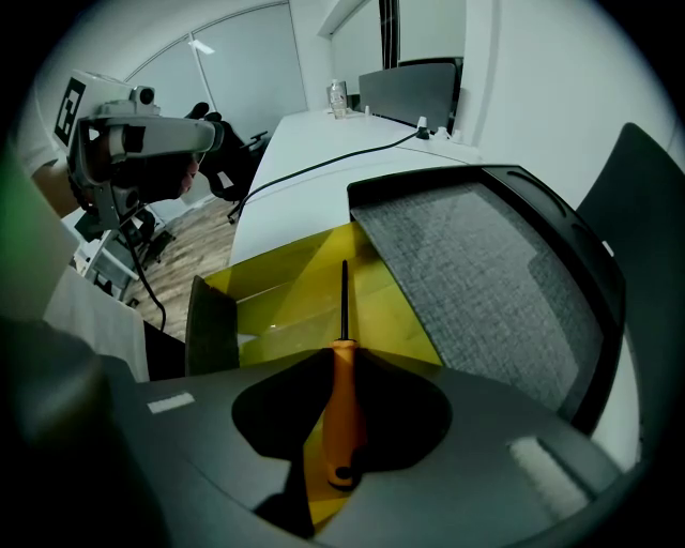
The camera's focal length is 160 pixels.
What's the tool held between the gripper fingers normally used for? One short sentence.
It's normally used for turning screws.
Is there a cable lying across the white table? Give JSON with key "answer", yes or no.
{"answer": "yes"}
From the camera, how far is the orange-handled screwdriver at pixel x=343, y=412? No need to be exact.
~9 cm
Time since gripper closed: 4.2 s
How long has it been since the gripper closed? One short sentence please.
It's been 4.2 s since the gripper closed.
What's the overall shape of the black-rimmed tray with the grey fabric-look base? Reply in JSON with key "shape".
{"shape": "rectangular"}
